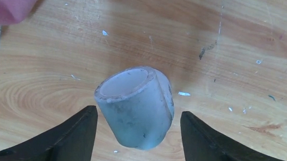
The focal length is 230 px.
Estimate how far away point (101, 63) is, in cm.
15.7
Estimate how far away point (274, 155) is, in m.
0.192
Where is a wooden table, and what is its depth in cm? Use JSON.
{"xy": [255, 20], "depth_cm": 14.0}
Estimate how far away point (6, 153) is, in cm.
7.5
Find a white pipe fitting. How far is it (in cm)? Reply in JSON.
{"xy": [135, 108], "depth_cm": 11.3}
